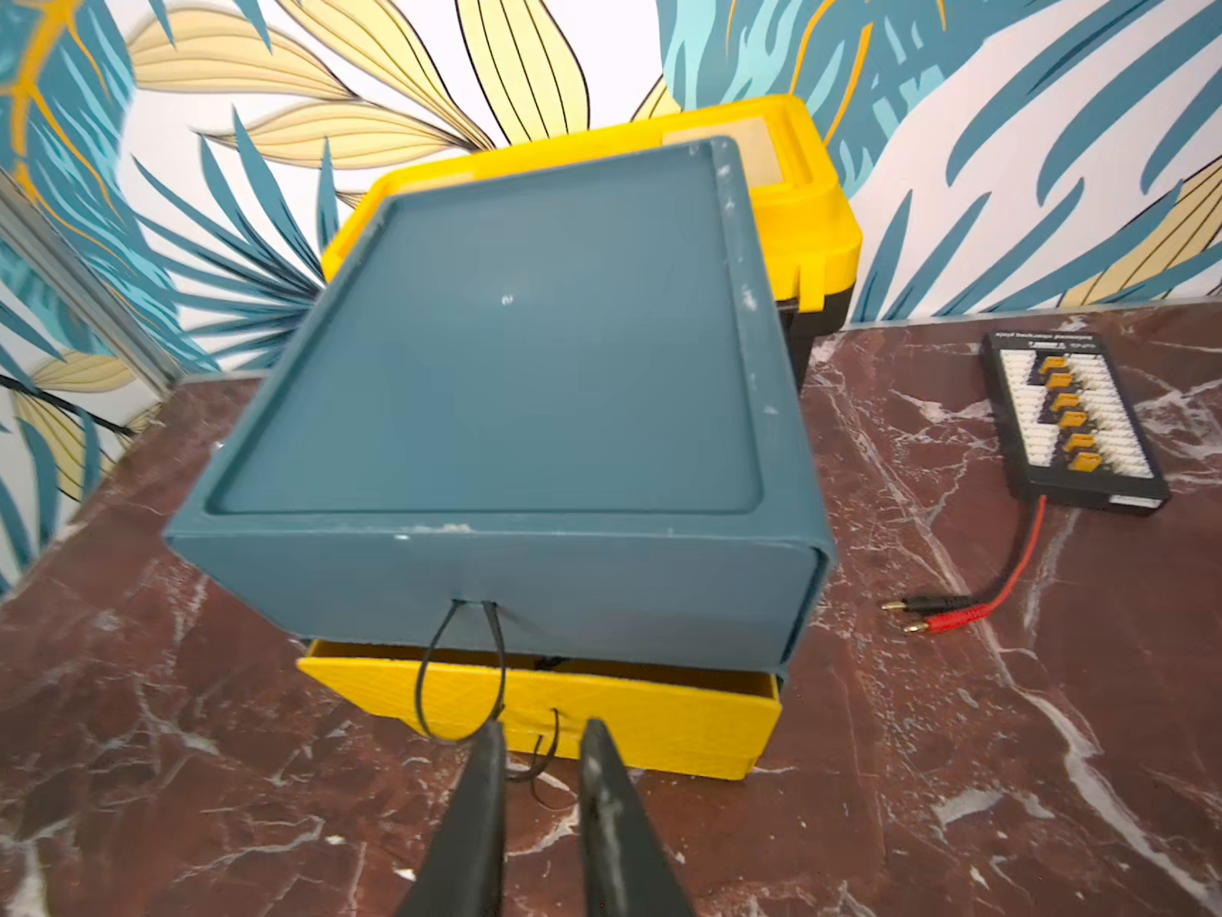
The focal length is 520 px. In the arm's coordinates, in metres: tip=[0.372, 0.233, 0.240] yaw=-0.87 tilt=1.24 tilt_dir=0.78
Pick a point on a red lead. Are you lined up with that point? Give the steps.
Red lead: pixel (956, 620)
Going straight down, the gripper lands at: (638, 898)
Gap right in the picture ≈ 0.196 m
Gap up in the picture ≈ 0.115 m
Picture right, in the arm's axes = (cos(yaw), sin(yaw)) = (cos(-0.87), sin(-0.87)) = (0.645, -0.764)
Picture up, in the arm's axes = (-sin(yaw), cos(yaw)) = (0.764, 0.645)
Move = gap right × picture right + gap up × picture up = 0.196 × (0.645, -0.764) + 0.115 × (0.764, 0.645) = (0.214, -0.076) m
New position = tip + move = (0.372, 0.233) + (0.214, -0.076) = (0.586, 0.157) m
Distance to move = √(0.214² + (-0.076)²) = 0.227 m
Lined up (within 0.02 m)? 0.227 ≥ 0.02, so no
